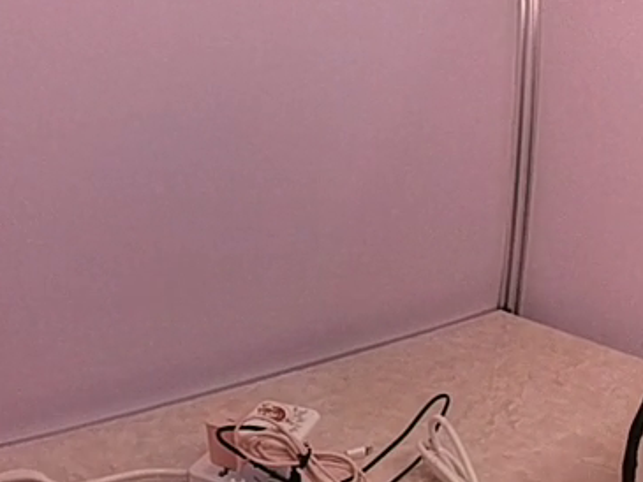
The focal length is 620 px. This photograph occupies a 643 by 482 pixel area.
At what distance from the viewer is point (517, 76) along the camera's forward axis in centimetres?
102.7

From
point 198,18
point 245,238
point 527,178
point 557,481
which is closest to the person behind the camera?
point 557,481

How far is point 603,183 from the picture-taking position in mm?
953

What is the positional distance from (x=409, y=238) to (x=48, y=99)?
556 mm

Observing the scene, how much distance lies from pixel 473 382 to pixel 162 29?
1.861 ft

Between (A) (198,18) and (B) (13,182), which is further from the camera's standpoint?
(A) (198,18)

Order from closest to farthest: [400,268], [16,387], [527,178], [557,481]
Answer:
[557,481]
[16,387]
[400,268]
[527,178]

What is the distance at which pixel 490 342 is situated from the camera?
2.957 ft

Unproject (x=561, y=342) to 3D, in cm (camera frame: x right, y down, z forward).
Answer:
(37.2, 15.3, 90.8)

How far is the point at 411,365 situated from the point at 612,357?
313 mm

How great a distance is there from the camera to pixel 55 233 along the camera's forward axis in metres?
0.608

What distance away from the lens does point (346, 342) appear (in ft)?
2.919

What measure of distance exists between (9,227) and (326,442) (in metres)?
0.394

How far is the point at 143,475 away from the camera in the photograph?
1.762ft

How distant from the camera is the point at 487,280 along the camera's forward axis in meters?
1.077

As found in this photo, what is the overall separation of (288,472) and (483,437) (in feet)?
0.997

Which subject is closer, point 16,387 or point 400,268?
point 16,387

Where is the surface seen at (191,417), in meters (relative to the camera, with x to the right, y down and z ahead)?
(-0.146, 0.196, 0.665)

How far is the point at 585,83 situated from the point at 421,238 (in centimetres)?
38.7

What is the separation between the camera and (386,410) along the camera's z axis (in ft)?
2.264

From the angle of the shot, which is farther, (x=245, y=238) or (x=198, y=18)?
(x=245, y=238)

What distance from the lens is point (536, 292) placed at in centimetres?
109.0

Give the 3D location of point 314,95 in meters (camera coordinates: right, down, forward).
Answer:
(-0.009, -0.184, 0.776)
